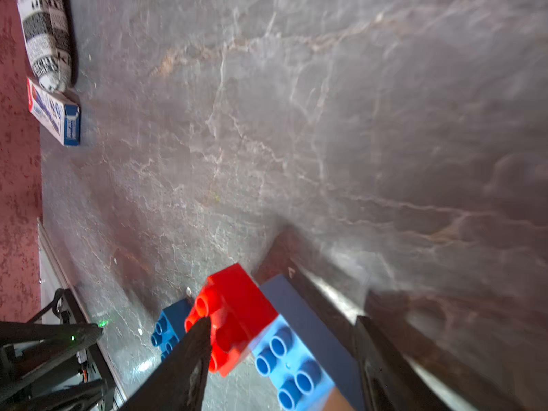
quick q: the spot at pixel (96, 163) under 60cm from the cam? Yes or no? Yes.
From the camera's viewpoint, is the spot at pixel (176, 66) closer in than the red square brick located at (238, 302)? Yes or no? No.
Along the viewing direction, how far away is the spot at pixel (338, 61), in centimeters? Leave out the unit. 9.6
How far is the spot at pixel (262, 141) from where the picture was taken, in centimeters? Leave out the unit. 12.5
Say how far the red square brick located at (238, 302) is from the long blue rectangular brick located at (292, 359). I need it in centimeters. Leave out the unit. 3.3
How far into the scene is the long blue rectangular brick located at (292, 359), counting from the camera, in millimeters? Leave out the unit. 104
